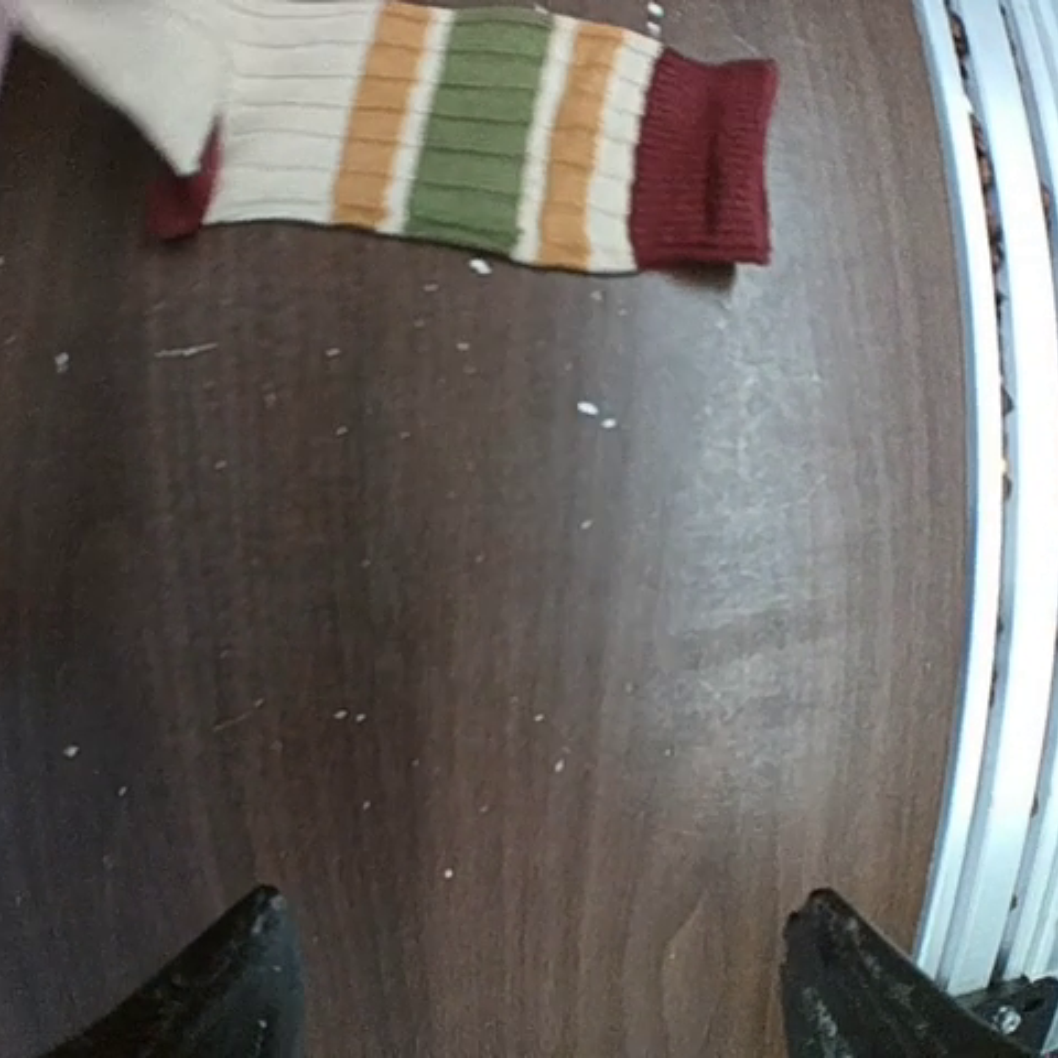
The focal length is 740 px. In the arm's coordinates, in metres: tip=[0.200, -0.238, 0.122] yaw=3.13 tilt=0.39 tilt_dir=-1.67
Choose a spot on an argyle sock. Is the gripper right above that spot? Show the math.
Argyle sock: at (552, 142)
Spot straight below the gripper: (528, 722)
Error right in the picture ≈ 0.005 m
Error up in the picture ≈ 0.166 m
Picture right, in the arm's axes = (cos(yaw), sin(yaw)) = (cos(3.13), sin(3.13)) = (-1.000, 0.012)
Picture up, in the arm's axes = (-sin(yaw), cos(yaw)) = (-0.012, -1.000)
Move = error right × picture right + error up × picture up = 0.005 × (-1.000, 0.012) + 0.166 × (-0.012, -1.000) = (-0.007, -0.166) m
New position = tip + move = (0.200, -0.238) + (-0.007, -0.166) = (0.193, -0.404) m
Distance to move = √((-0.007)² + (-0.166)²) = 0.166 m
Lined up (within 0.02 m)? 0.166 ≥ 0.02, so no
